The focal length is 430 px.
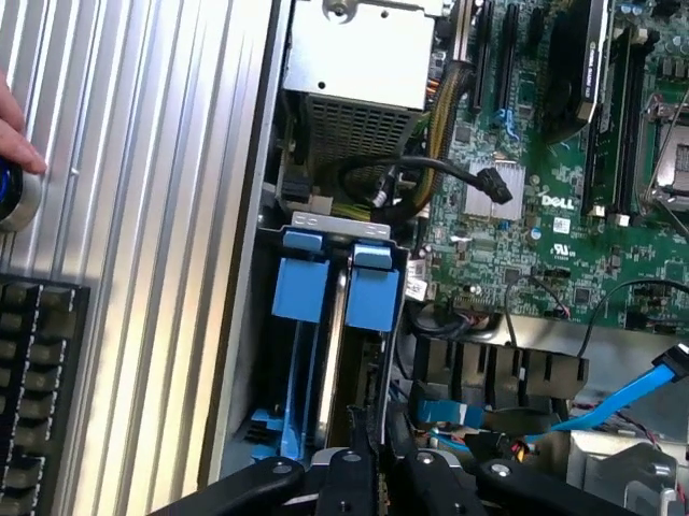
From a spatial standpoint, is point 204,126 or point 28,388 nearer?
point 28,388

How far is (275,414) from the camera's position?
8.57 inches

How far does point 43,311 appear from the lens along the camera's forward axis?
31.0 centimetres

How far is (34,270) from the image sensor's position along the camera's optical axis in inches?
13.32

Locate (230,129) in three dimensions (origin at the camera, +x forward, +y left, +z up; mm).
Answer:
(353, 94, 112)

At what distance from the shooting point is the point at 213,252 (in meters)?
0.35

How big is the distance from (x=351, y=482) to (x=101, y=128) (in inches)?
14.28

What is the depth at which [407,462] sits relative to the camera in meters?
0.11

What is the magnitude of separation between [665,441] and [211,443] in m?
0.26

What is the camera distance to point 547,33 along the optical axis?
1.127 feet

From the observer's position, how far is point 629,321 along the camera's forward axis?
1.086 ft

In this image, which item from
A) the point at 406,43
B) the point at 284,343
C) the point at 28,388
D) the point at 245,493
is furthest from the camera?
the point at 28,388

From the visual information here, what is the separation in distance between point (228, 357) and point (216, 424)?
27 millimetres

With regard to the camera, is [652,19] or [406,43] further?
[652,19]

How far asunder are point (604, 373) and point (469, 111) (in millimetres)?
241

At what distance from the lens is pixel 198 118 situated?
353 millimetres

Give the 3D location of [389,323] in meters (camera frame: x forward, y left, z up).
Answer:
(0.189, -0.020, -0.027)
